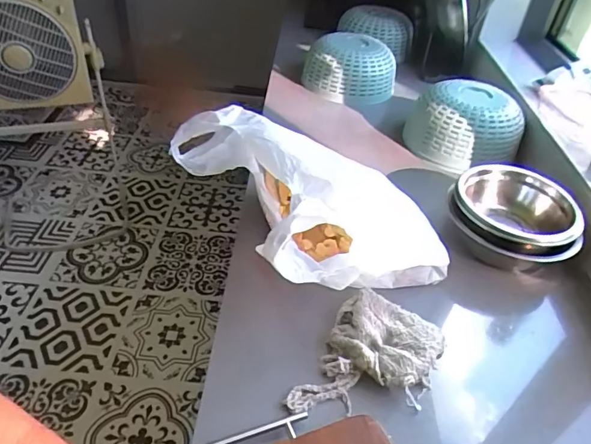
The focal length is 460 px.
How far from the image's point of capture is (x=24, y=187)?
205.9 cm

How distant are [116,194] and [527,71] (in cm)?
167.2

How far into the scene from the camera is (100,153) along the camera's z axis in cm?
230.8

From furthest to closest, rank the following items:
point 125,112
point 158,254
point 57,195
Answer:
point 125,112, point 57,195, point 158,254

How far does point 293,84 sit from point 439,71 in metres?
0.440

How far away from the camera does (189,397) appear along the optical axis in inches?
54.75

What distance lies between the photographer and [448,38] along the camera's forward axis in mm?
1240

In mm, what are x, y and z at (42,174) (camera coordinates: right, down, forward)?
(-1156, -218, 2112)

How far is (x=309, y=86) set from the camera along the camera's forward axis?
1.163m

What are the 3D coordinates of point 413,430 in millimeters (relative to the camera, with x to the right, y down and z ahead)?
(137, 241, 536)

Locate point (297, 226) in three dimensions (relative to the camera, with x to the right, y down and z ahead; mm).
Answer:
(2, 4, 438)

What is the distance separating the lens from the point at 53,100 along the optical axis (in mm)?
1566

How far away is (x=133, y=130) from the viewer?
8.164ft

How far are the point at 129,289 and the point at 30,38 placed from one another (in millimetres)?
870

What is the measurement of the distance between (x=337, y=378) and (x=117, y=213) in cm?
163.7

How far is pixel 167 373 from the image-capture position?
144.2cm

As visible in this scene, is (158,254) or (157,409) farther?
(158,254)

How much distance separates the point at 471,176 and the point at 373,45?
1.618 ft

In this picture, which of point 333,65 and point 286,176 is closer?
point 286,176

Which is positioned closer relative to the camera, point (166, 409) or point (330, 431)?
point (330, 431)

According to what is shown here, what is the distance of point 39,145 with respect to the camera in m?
2.326

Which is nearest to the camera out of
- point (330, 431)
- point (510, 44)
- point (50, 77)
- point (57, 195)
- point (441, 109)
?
point (330, 431)

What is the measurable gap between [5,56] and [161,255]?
83.2cm
